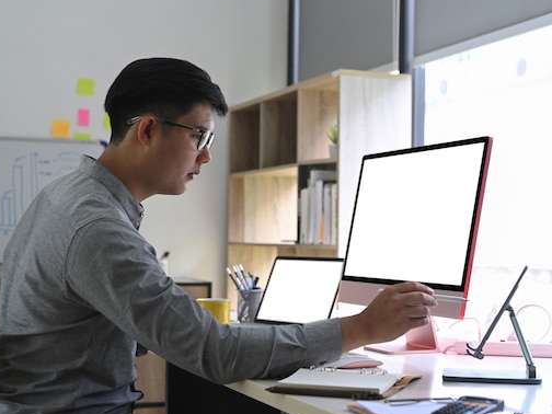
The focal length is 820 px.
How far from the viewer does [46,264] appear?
5.15 ft

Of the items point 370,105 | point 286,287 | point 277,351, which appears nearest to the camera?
point 277,351

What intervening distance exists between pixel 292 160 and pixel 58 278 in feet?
9.14

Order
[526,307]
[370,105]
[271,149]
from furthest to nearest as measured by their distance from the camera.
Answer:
[271,149] → [370,105] → [526,307]

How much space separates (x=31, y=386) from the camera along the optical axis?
5.19ft

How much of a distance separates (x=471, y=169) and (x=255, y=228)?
2713mm

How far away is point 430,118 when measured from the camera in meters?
3.86

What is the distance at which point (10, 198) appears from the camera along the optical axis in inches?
163

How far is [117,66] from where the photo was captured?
439cm

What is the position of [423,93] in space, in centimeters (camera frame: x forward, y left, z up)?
(386, -69, 53)

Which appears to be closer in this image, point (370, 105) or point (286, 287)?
point (286, 287)

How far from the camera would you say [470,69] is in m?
3.63

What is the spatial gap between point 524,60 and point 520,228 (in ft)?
2.31

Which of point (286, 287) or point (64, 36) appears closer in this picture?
point (286, 287)

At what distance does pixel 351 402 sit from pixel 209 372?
0.27 metres

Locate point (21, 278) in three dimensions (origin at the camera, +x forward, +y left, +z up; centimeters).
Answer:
(164, 51, -14)

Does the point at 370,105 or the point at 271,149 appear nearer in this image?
the point at 370,105

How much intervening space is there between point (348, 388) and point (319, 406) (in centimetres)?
11

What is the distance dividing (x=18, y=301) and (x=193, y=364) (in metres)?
0.43

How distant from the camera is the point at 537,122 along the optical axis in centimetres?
336

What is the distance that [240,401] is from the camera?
2.58m

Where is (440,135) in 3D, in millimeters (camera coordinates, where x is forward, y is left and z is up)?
(3815, -768, 334)

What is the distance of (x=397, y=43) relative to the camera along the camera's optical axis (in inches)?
152
